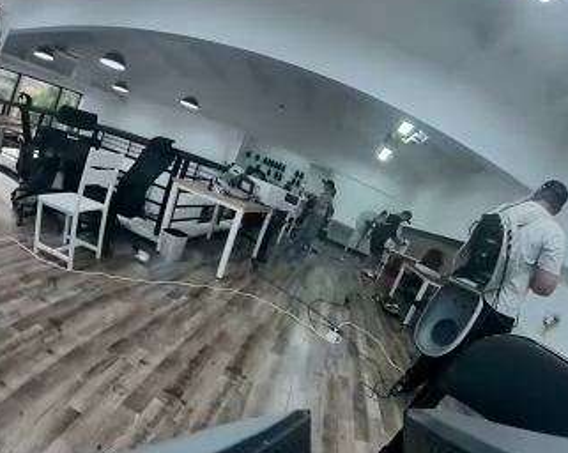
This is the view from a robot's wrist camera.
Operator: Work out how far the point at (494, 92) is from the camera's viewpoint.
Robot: 224cm
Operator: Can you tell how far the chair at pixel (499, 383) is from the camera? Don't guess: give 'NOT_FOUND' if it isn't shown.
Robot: 33cm
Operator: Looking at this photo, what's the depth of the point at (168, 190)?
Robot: 297cm
